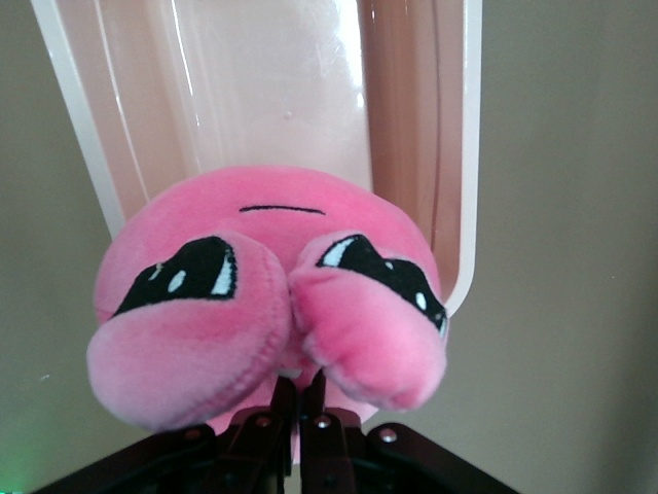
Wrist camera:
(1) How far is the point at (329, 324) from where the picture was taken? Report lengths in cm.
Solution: about 13.5 centimetres
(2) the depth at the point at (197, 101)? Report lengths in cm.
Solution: about 35.0 centimetres
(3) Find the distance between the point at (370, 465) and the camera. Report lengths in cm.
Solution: about 10.7 centimetres
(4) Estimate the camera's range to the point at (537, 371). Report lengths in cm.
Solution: about 52.1 centimetres
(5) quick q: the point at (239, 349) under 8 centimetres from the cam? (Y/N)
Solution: N
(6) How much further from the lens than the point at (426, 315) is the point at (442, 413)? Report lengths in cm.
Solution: about 38.7 centimetres
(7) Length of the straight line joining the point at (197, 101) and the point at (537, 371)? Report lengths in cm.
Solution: about 51.5 centimetres
